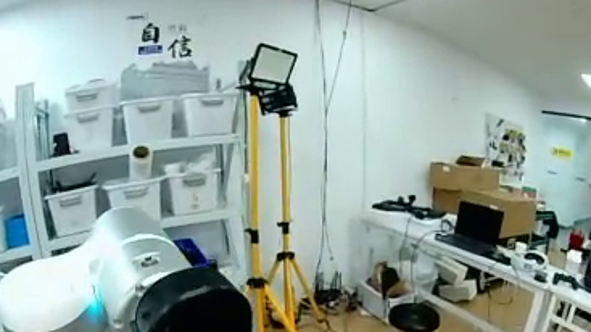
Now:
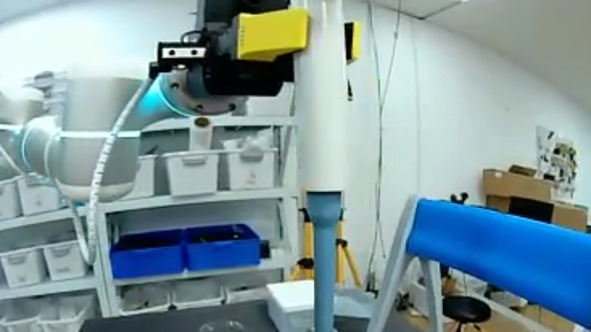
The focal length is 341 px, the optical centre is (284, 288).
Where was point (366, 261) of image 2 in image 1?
[313, 264]
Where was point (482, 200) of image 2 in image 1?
[429, 196]
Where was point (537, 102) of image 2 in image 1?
[487, 90]
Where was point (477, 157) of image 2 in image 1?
[424, 149]
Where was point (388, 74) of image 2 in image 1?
[334, 73]
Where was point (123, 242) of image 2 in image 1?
hidden
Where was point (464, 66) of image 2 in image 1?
[413, 59]
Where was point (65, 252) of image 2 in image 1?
hidden
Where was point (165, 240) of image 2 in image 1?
hidden
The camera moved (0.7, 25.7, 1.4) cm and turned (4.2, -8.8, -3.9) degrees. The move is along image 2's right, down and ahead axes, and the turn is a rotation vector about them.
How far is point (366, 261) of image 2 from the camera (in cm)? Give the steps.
In image 1: (313, 264)
Lens distortion: small
Corrected for the turn = (313, 264) rotated by (-4.2, 8.8, 3.9) degrees = (367, 293)
Shift in y = 293 − 261 = 32 px
Pixels from centre = 293 − 288 = 5 px
Depth = (focal length × move down − pixels from centre × move ahead) ÷ shift = (341 × 25.7 − 5 × 1.4) ÷ 32 = (8763.7 − 7) ÷ 32 = 8756.7 ÷ 32 = 273.6 cm
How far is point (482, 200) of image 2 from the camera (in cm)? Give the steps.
In image 1: (429, 196)
Lens distortion: too large to triangulate
Depth by eye ≈ 294.9 cm
